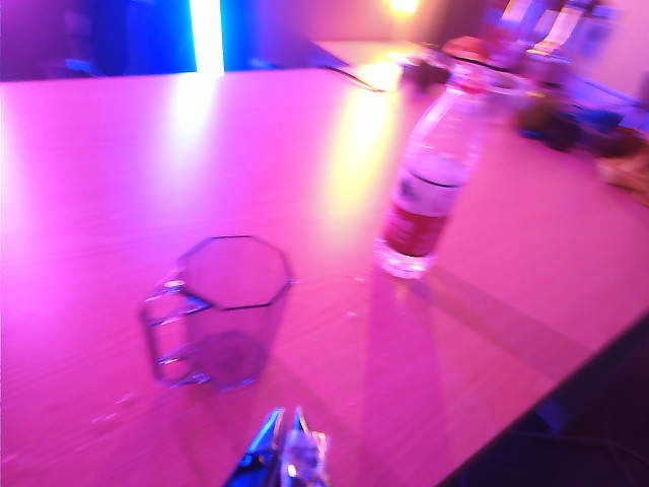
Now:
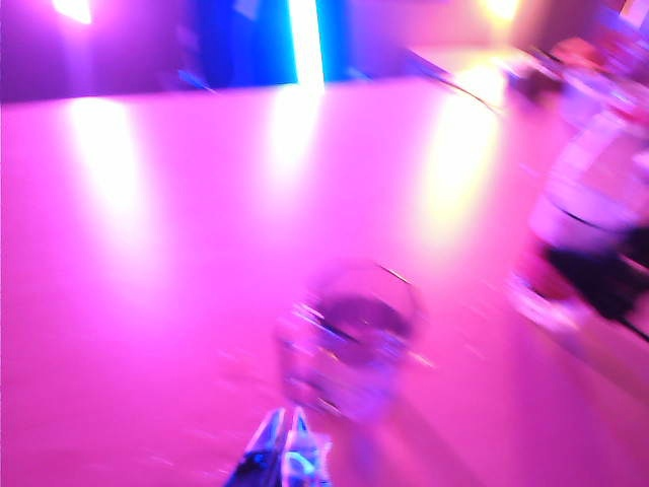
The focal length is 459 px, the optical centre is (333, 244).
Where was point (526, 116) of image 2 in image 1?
[415, 104]
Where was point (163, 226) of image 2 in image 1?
[41, 211]
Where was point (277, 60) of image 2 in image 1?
[178, 51]
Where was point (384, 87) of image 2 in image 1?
[284, 76]
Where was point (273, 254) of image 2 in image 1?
[162, 235]
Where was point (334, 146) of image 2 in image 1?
[230, 131]
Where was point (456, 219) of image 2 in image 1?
[348, 197]
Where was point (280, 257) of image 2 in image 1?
[170, 237]
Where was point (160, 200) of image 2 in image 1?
[38, 185]
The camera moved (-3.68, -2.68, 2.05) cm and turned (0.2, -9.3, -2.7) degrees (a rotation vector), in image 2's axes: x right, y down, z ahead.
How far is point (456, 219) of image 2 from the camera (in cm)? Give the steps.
Same point in image 1: (348, 197)
Lens distortion: small
With the camera's turn undone = (348, 197) rotated by (-0.2, 9.3, 2.7) degrees = (426, 200)
Disparity in x = 426 − 456 = -30 px
Pixels from centre = 426 − 333 = 93 px
Depth = (focal length × move right − pixels from centre × move ahead) ÷ disparity = (459 × (-3.68) − 93 × 2.05) ÷ (-30) = (-1689.12 − 190.65) ÷ (-30) = -1879.77 ÷ (-30) = 62.7 cm
